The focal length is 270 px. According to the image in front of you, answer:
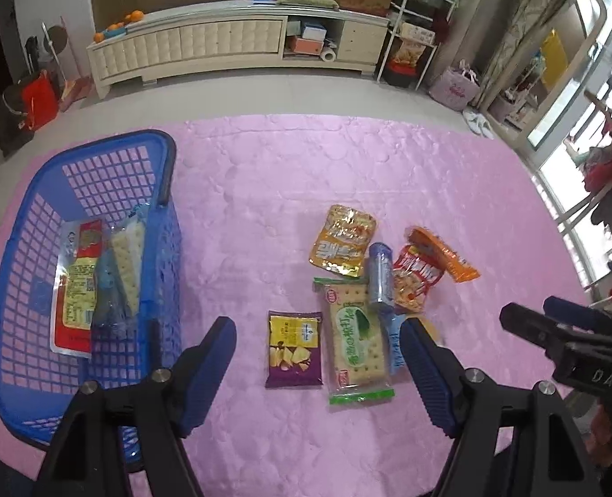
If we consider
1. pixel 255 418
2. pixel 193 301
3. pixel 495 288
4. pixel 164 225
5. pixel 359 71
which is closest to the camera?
pixel 164 225

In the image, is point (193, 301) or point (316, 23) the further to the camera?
point (316, 23)

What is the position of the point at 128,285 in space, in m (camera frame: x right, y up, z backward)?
(-0.158, -0.033, -0.206)

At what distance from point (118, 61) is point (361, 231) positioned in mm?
1571

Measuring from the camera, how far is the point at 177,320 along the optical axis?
0.224 m

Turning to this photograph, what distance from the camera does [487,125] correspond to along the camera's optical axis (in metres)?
1.348

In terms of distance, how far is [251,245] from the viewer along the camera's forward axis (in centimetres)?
29.3

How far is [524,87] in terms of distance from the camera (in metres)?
1.441

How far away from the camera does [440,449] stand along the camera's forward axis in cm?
20.1

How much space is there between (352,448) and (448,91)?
179.9 centimetres

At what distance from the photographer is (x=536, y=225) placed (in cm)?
38.2

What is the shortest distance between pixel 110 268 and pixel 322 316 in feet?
0.676

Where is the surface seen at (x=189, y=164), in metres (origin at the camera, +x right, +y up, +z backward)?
(-0.162, 0.116, -0.341)

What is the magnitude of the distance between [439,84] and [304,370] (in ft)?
5.820

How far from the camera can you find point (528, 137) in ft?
4.088

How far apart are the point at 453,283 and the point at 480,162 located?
11.89 inches

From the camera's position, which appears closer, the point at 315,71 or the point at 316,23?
the point at 316,23

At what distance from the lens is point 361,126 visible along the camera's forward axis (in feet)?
1.402

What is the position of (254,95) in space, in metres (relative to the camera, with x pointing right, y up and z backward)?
(-0.253, 0.728, -1.141)

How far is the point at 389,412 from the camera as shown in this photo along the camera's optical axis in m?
0.221

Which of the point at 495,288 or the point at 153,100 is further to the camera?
the point at 153,100

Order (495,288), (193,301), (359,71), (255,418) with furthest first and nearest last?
(359,71) > (495,288) > (193,301) > (255,418)

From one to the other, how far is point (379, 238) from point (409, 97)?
1464 millimetres
